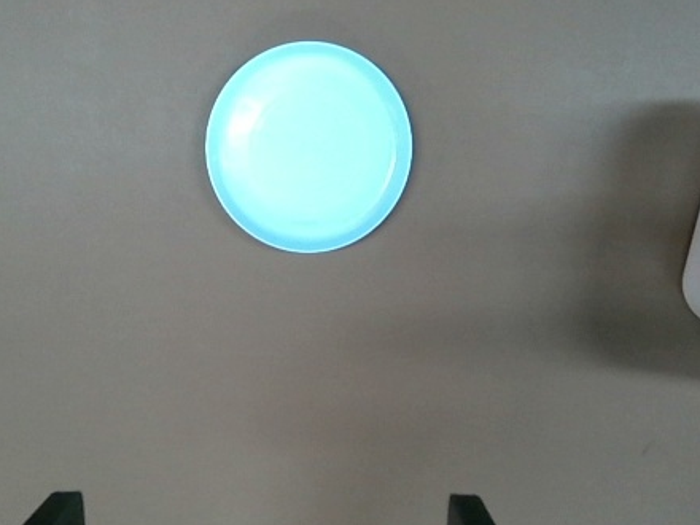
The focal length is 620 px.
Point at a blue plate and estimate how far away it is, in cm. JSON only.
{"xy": [307, 126], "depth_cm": 56.1}
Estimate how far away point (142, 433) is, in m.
0.637
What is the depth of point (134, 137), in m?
0.574
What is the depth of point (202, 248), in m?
0.595
